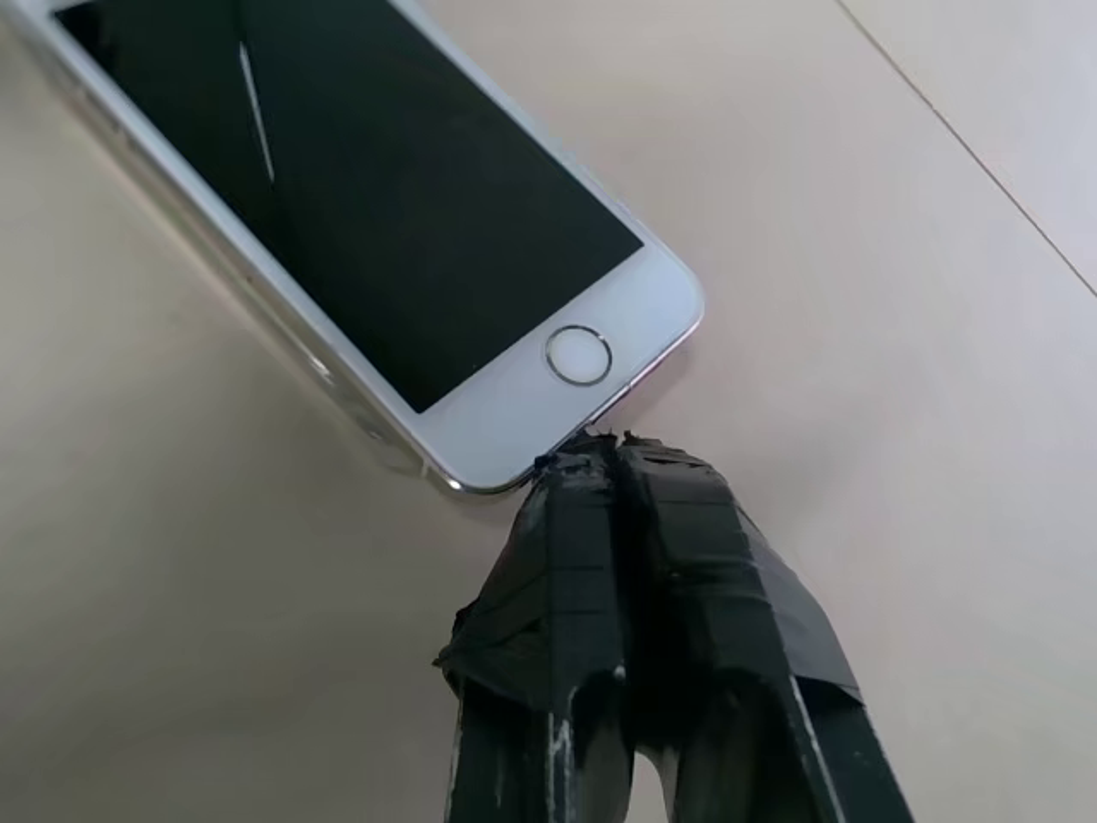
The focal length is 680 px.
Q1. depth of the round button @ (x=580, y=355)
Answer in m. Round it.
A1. 0.11m

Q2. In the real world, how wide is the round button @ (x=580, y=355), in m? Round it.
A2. 0.01m

